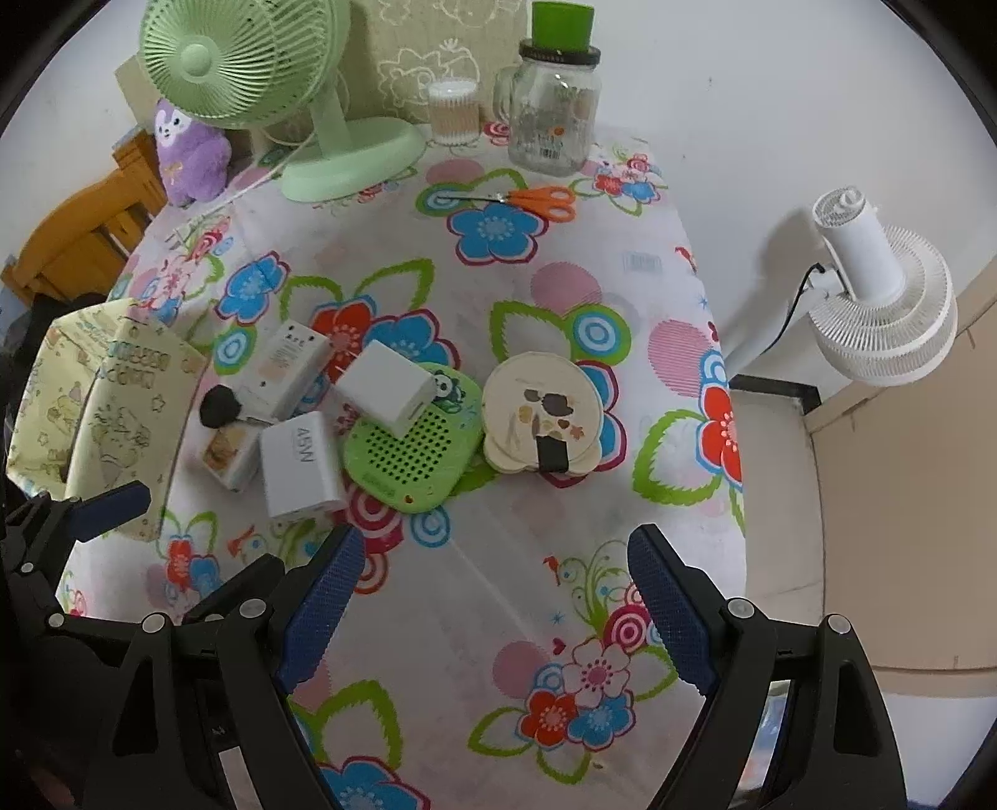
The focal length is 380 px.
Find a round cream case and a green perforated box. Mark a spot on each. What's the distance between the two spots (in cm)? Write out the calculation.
Round cream case: pixel (543, 415), depth ~ 22.3 cm
Green perforated box: pixel (415, 452), depth ~ 22.0 cm
Gap across the image ~ 7.8 cm
Depth gap = 22.3 - 22.0 = 0.3 cm
Total distance = sqrt(gap across the image**2 + depth gap**2) = sqrt(7.8**2 + 0.3**2) = 7.8 cm
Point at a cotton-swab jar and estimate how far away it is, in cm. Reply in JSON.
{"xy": [455, 113], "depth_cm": 31.3}
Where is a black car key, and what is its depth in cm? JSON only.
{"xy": [219, 405], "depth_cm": 21.0}
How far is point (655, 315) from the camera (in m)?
0.27
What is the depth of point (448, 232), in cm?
29.4
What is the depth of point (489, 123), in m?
0.37
